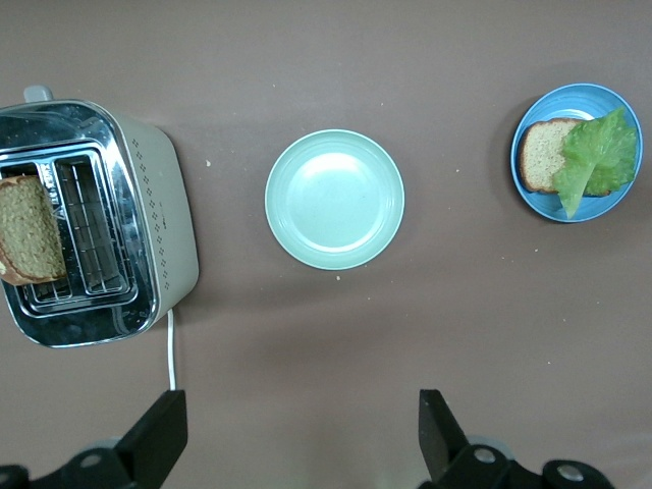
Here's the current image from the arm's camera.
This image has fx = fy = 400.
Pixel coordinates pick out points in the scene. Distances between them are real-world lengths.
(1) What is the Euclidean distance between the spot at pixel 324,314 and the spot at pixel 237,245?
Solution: 16.8 cm
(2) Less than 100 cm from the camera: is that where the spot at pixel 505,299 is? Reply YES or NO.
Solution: YES
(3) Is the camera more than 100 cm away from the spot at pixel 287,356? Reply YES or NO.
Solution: NO
